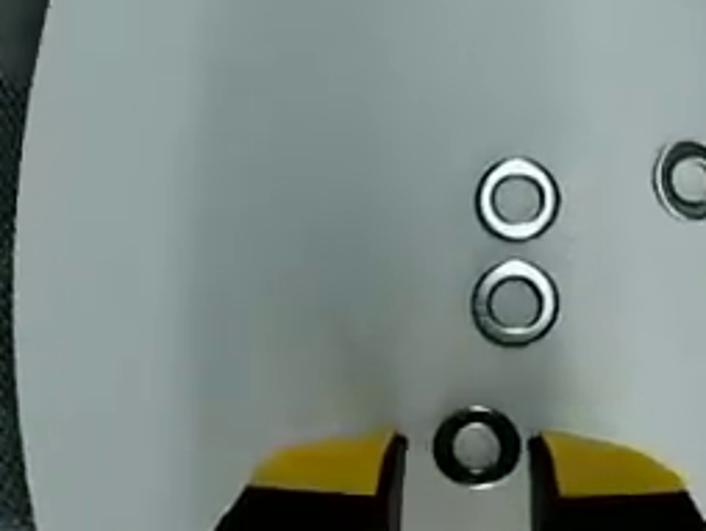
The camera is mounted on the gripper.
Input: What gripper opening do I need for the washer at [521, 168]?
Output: 19 mm
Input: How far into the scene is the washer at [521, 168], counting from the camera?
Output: 138 mm
